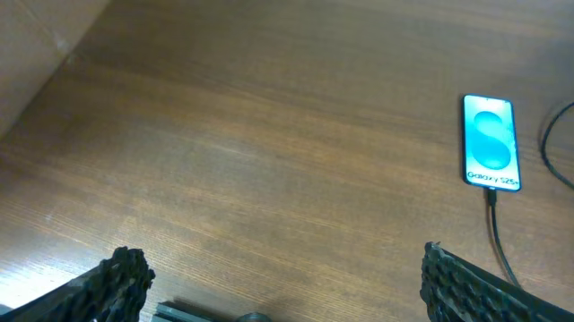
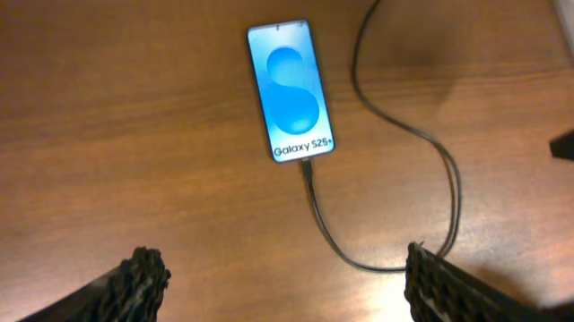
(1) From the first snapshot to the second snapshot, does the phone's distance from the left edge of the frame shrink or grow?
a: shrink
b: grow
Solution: a: shrink
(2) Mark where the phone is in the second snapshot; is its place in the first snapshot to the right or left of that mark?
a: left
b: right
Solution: b: right
